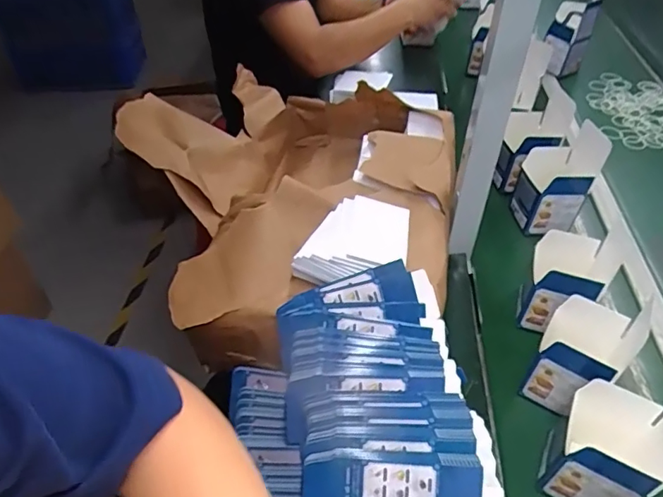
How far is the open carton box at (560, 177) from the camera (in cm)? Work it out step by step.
Opposite edges: (588, 119), (526, 235)
Actual span ≈ 22.0 cm
Span in pixels = √((588 − 526)² + (235 − 119)²) = 132 px
Focal length ≈ 520 px
Depth = focal length × actual span / span in pixels = 520 × 22.0 / 132 = 86.7 cm
